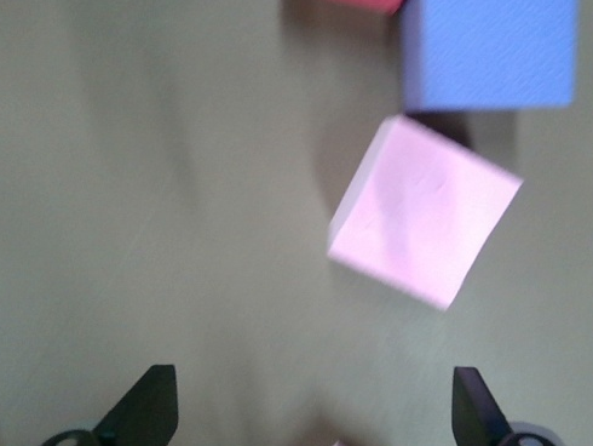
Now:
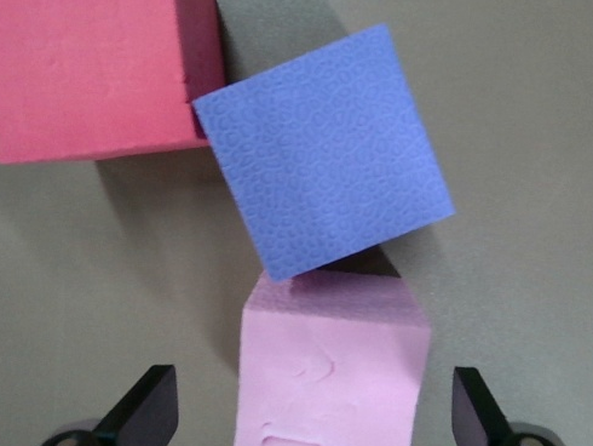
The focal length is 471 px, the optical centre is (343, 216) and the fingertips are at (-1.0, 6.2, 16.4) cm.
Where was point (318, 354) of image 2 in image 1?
[435, 173]
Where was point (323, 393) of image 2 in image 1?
[426, 203]
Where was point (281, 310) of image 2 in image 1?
[421, 132]
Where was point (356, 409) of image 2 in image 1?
[444, 224]
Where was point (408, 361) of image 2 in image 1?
[493, 205]
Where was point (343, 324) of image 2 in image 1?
[460, 158]
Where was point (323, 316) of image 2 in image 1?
[449, 147]
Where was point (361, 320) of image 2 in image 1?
[473, 161]
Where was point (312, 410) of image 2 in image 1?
[413, 212]
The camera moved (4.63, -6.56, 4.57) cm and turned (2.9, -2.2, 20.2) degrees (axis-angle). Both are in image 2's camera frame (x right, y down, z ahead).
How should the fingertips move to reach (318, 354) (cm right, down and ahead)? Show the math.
Same point in image 1: (435, 173)
Lens distortion: small
Without the rotation = (435, 173) rotated by (-2.9, 2.2, -20.2) degrees = (437, 164)
Shift in y = 164 - 354 = -190 px
Pixels from centre = 164 - 216 = -52 px
Depth = (focal length * move down - pixels from centre * move ahead) / shift = (471 * (-6.56) - (-52) * 4.57) / (-190) = (-3089.76 - (-237.64)) / (-190) = -2852.12 / (-190) = 15.0 cm
Right of the camera = (x - centre x) * depth / focal length = (318 - 343) * 15.0 / 471 = -0.8 cm
Down from the camera = (y - centre y) * depth / focal length = (354 - 216) * 15.0 / 471 = 4.4 cm
From the fingertips = (right, down, depth) - fingertips = (-0.8, 4.4, 15.0) - (-1.0, 6.2, 16.4) = (0.2, -1.8, -1.4) cm
Is that point where the fingertips would close? no
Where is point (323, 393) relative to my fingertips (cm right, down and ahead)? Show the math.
Same point in image 1: (426, 203)
Lens distortion: small
Without the rotation = (426, 203) rotated by (-2.9, 2.2, -20.2) degrees = (439, 195)
Shift in y = 195 - 393 = -198 px
Pixels from centre = 195 - 216 = -21 px
Depth = (focal length * move down - pixels from centre * move ahead) / shift = (471 * (-6.56) - (-21) * 4.57) / (-198) = (-3089.76 - (-95.97)) / (-198) = -2993.79 / (-198) = 15.1 cm
Right of the camera = (x - centre x) * depth / focal length = (323 - 343) * 15.1 / 471 = -0.6 cm
Down from the camera = (y - centre y) * depth / focal length = (393 - 216) * 15.1 / 471 = 5.7 cm
From the fingertips = (right, down, depth) - fingertips = (-0.6, 5.7, 15.1) - (-1.0, 6.2, 16.4) = (0.4, -0.5, -1.3) cm
Is that point where the fingertips would close? yes
